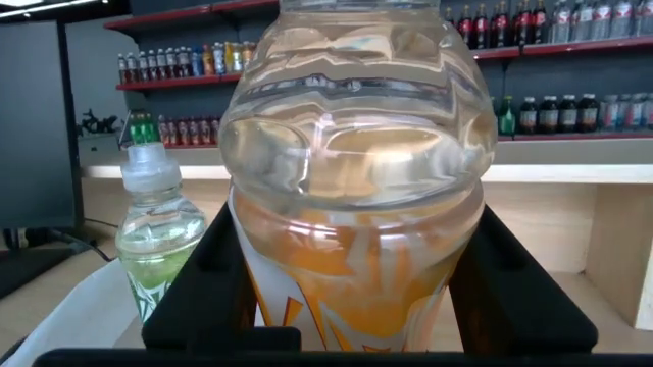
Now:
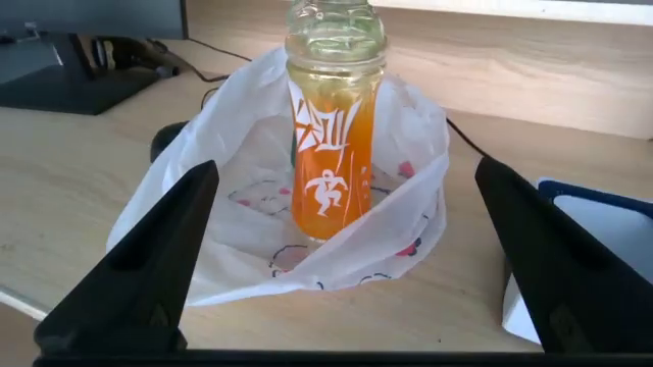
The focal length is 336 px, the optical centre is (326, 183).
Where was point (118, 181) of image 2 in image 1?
out of view
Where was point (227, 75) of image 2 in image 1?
hidden
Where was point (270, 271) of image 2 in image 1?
out of view
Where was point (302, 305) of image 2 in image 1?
out of view
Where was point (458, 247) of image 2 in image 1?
out of view
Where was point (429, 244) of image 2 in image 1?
out of view
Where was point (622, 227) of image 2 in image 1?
out of view
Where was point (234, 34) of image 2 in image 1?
hidden
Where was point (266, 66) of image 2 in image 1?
hidden
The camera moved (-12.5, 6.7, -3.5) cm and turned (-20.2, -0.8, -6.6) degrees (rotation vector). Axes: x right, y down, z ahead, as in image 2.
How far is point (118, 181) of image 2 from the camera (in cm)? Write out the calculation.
Match in image 1: out of view, so can't triangulate
Depth ≈ 39.3 cm
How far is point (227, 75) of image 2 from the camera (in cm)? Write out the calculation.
Match in image 1: hidden, so can't triangulate
Depth ≈ 68.1 cm
